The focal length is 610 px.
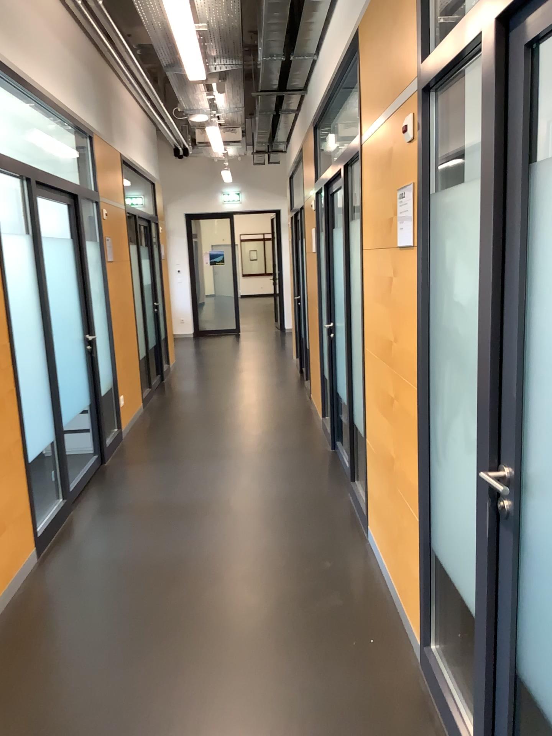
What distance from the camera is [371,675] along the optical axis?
227 cm

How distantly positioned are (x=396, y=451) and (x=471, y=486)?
81 centimetres

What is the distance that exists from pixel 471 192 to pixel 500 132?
23 cm

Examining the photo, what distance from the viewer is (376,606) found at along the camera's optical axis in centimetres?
270

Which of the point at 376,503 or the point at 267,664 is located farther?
the point at 376,503

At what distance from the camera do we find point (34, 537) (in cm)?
327

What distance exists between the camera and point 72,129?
435cm

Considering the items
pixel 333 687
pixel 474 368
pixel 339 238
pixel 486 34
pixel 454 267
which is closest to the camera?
pixel 486 34

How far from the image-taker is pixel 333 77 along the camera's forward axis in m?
4.01

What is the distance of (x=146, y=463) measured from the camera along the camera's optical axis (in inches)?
187

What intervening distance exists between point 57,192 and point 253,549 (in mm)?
2622

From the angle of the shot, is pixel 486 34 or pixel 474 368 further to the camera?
pixel 474 368

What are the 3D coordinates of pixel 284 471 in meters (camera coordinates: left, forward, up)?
(-0.07, 4.44, -0.81)

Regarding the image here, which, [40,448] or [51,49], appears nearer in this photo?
[40,448]

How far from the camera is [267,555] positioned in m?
3.22

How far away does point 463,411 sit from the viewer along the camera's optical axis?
1.79m

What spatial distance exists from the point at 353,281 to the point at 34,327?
1.87 meters

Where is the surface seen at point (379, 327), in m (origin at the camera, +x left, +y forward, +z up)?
(-0.48, 2.84, 0.15)

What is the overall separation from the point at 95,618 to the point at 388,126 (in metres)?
2.45

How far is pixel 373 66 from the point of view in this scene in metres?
2.54

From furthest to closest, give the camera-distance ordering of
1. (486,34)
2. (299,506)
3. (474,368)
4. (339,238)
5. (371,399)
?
1. (339,238)
2. (299,506)
3. (371,399)
4. (474,368)
5. (486,34)

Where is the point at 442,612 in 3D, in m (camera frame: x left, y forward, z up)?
(-0.56, 2.05, -0.85)

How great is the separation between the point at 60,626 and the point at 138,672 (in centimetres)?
52
